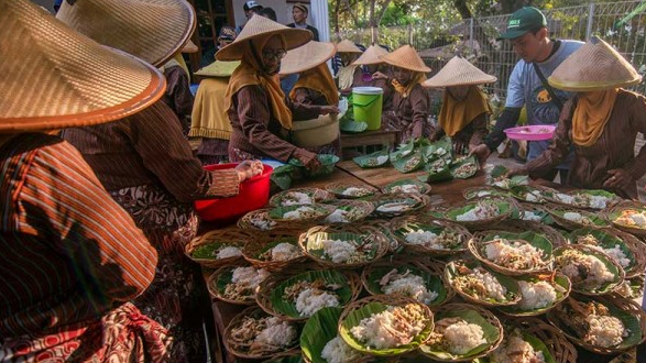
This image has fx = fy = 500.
<question>The man wearing green cap at pixel (530, 81) to the brown long-sleeve shirt at pixel (150, 156), how far (metres)?</question>
<answer>2.02 m</answer>
<question>What's the range from the camera to the brown long-sleeve shirt at pixel (150, 156) (metres)?</question>
<answer>1.33 m</answer>
<question>What depth would a depth sensor at the camera report for the man wearing green cap at pixel (530, 81) (metres)?</question>
<answer>2.69 m</answer>
